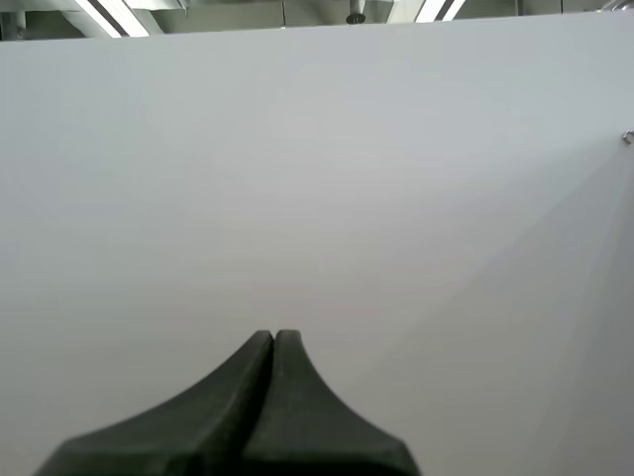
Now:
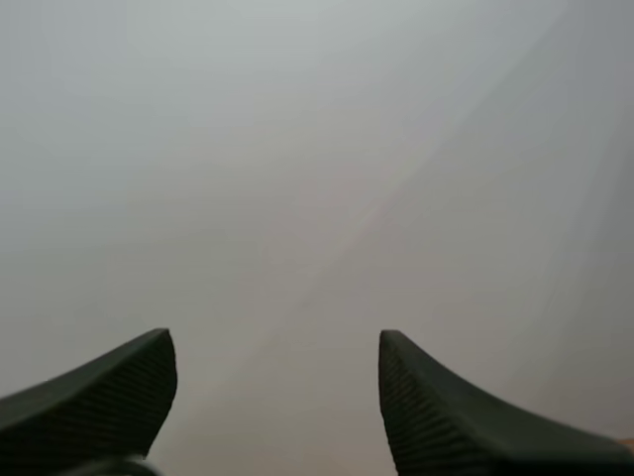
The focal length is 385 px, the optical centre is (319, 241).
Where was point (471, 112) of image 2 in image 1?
[461, 284]
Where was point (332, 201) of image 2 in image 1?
[344, 336]
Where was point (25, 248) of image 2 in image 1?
[89, 332]
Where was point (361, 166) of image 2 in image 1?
[371, 311]
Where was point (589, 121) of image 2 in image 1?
[556, 305]
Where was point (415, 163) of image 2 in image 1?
[414, 316]
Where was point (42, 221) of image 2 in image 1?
[110, 312]
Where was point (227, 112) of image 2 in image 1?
[275, 255]
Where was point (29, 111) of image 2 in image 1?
[132, 231]
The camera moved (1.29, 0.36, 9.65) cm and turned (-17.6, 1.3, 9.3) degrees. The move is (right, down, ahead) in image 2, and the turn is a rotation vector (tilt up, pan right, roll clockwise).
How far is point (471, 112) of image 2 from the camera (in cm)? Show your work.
In image 1: (461, 284)
Lens distortion: small
Without the rotation = (461, 284) rotated by (17.6, -1.3, -9.3) degrees = (450, 142)
Shift in y = 142 − 112 = 30 px
Pixels from centre = 142 − 241 = -99 px
Depth = (focal length × move down − pixels from centre × move ahead) ÷ shift = (385 × 0.36 − (-99) × 9.65) ÷ 30 = (138.6 − (-955.35)) ÷ 30 = 1093.95 ÷ 30 = 36.5 cm
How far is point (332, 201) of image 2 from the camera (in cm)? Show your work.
In image 1: (344, 336)
Lens distortion: small
Without the rotation = (344, 336) rotated by (17.6, -1.3, -9.3) degrees = (340, 212)
Shift in y = 212 − 201 = 11 px
Pixels from centre = 212 − 241 = -29 px
Depth = (focal length × move down − pixels from centre × move ahead) ÷ shift = (385 × 0.36 − (-29) × 9.65) ÷ 11 = (138.6 − (-279.85)) ÷ 11 = 418.45 ÷ 11 = 38.0 cm
